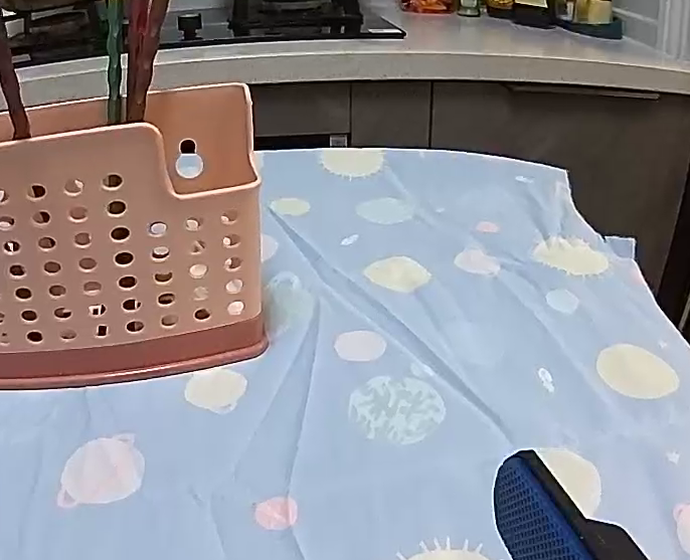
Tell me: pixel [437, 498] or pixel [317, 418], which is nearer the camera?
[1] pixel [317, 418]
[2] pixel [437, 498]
[2]

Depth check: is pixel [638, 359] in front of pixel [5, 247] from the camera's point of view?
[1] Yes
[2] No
[2]

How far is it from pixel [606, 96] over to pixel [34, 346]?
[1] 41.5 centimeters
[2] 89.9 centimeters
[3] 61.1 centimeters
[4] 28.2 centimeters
[2]

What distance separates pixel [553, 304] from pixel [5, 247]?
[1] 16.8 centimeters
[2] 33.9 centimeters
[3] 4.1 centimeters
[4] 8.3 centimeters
[2]

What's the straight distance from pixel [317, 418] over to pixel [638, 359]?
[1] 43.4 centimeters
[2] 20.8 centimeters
[2]

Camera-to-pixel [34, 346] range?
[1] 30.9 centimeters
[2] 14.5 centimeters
[1]

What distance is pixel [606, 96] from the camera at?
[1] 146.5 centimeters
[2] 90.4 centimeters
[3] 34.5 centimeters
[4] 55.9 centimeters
[2]

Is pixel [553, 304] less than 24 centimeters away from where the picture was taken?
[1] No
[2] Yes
[1]

